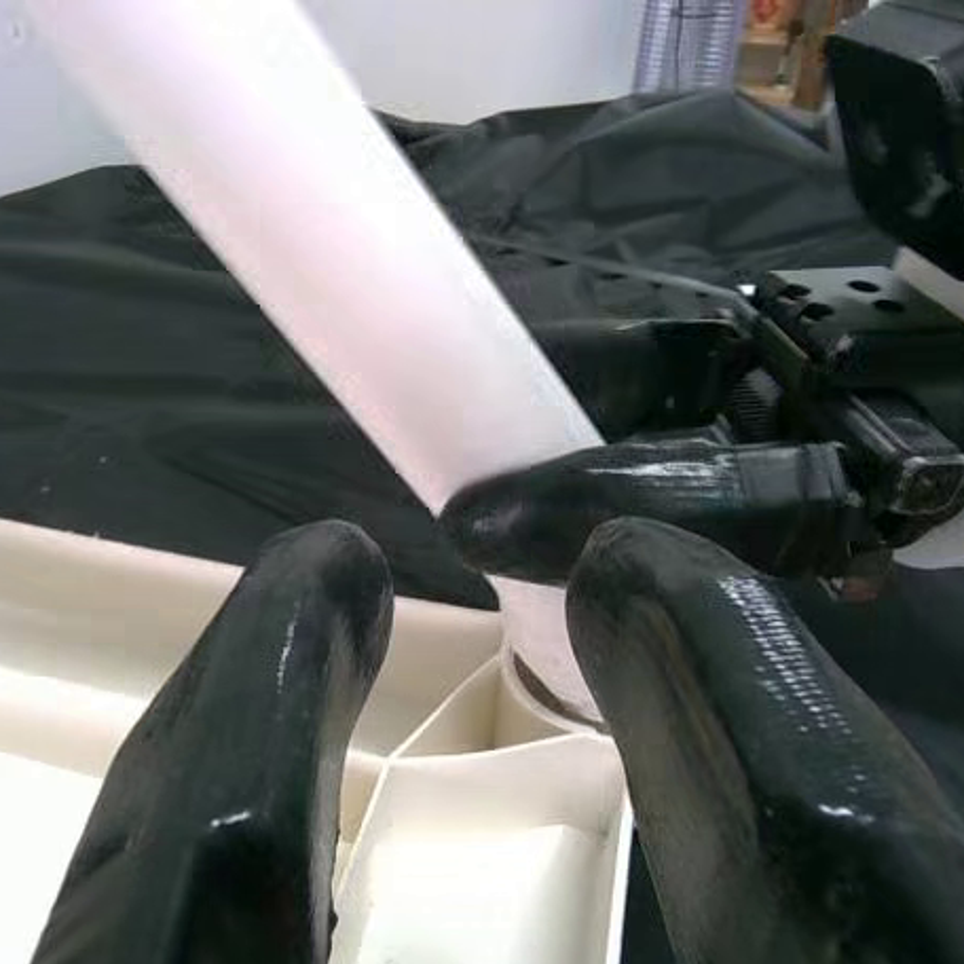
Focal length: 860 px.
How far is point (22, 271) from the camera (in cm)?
44.6
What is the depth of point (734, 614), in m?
0.069
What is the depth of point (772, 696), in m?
0.061
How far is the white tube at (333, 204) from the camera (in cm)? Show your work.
True size ≈ 3.8 cm
Edges: (240, 279), (399, 153)
Apparent size = √((399 − 240)² + (279 − 153)²) = 203 px
Distance = focal length × true size ÷ apparent size = 860 × 3.8 ÷ 203 = 16.1 cm
